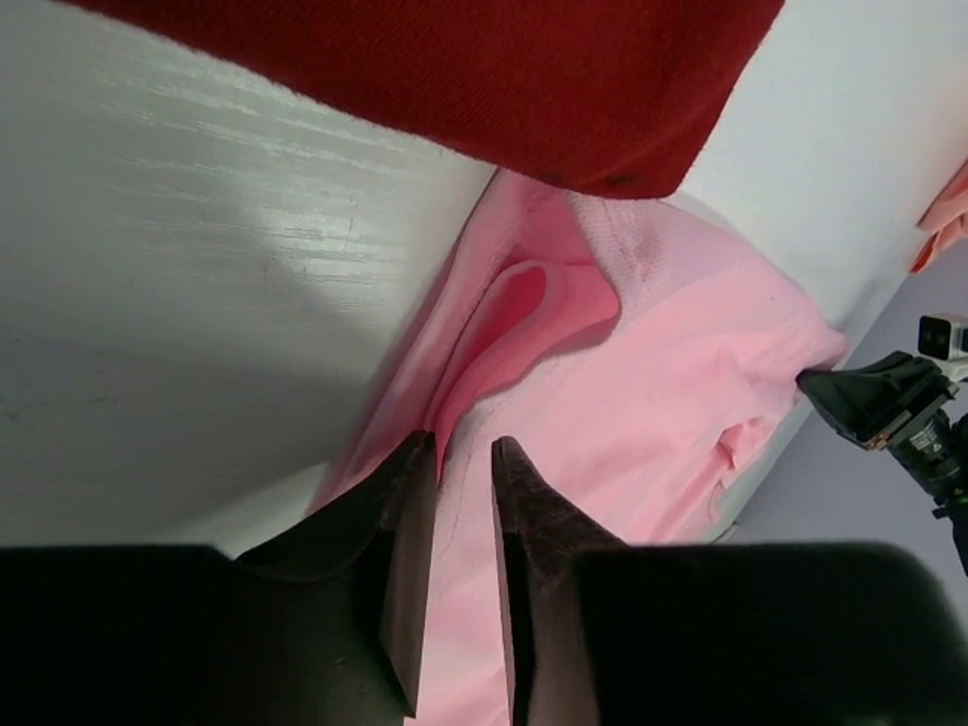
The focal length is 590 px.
Input: How far must the end effector move forward until its tips are level with the pink cloth at (666, 380)? A rough figure will do. Tell me briefly.
Output: About 8cm, forward only.
Input: How much space is there between your fingertips and the dark red shirt at (501, 76)? A rough figure will do. Tell me briefly.
Output: I'd put it at 9cm.
Input: How far must the arm move sideways so the gripper is aligned with the pink cloth at (666, 380)? A rough figure will do. Tell me briefly.
Output: Roughly 9cm right.
